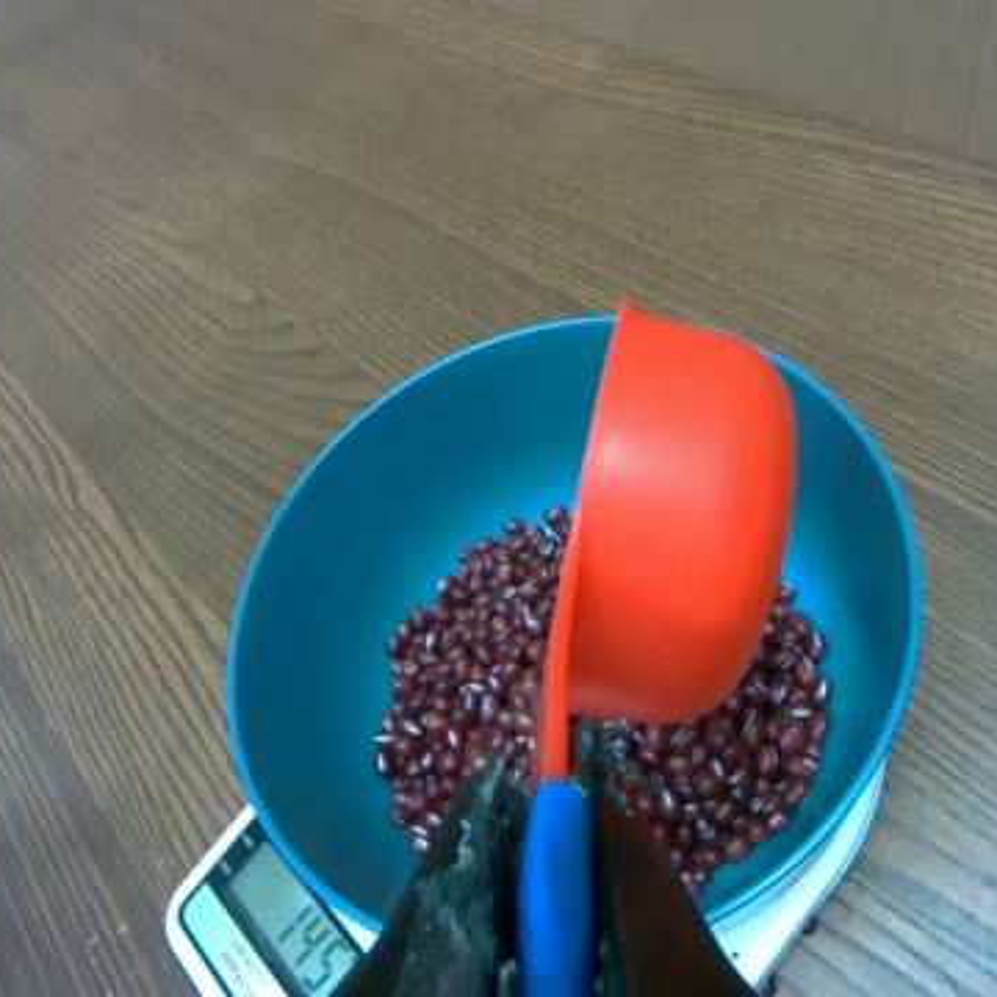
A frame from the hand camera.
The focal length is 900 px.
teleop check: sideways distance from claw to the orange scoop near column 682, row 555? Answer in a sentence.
Relative to the jaws, the side-to-side position of the orange scoop near column 682, row 555 is 1.4 centimeters to the right.
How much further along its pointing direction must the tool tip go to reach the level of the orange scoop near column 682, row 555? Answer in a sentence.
Along the tool axis, the orange scoop near column 682, row 555 sits beyond the tool tip by 2.7 centimeters.
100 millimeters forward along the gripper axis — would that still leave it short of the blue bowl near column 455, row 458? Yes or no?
Yes.
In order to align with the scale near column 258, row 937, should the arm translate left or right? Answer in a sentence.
In this image, the scale near column 258, row 937 sits on the gripper's left.
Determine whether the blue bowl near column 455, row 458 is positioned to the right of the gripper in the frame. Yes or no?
No.
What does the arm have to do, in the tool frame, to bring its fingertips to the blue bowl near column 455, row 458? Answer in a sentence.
In the end effector's own frame, reaching the blue bowl near column 455, row 458 takes a move of 3.8 centimeters to the left, 3.5 centimeters down and 18.8 centimeters forward.
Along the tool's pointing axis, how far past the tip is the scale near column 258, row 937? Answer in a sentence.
In the pointing direction, the distance still to close between the jaws and the scale near column 258, row 937 is 11.9 centimeters.
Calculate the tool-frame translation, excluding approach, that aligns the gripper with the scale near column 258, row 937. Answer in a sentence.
In the gripper frame, pointing the fingers straight at the scale near column 258, row 937 calls for a shift of 9.7 centimeters to the left and 16.5 centimeters down.
